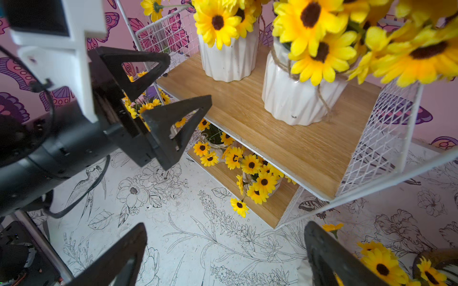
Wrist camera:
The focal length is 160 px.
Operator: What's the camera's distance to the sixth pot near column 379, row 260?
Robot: 0.208 meters
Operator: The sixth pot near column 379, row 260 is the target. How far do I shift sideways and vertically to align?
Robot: right by 0.200 meters, then down by 0.135 meters
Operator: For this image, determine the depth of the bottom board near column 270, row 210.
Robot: 0.380 meters
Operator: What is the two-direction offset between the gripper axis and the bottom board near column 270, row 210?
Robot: right by 0.104 meters, then down by 0.219 meters
